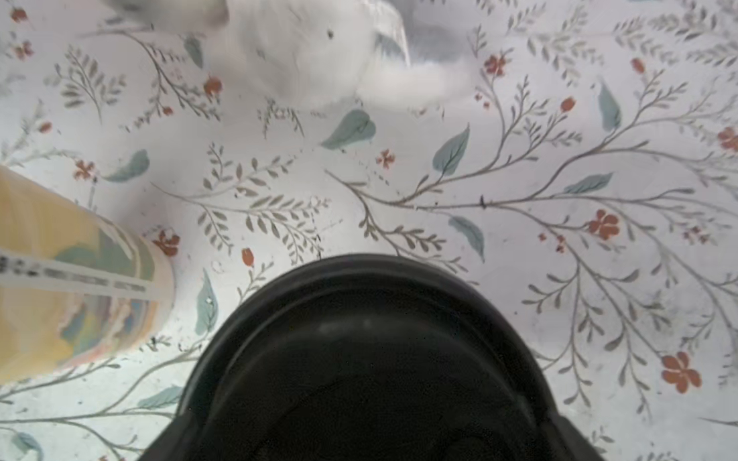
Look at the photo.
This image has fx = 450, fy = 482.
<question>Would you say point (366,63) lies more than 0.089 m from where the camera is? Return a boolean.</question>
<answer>True</answer>
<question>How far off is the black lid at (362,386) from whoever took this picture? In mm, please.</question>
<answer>97 mm</answer>
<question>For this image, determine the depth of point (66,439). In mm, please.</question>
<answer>241 mm</answer>
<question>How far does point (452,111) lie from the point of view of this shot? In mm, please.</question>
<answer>266 mm</answer>
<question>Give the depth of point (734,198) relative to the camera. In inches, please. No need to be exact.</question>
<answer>10 in</answer>
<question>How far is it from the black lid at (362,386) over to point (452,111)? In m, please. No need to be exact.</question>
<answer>0.20 m</answer>
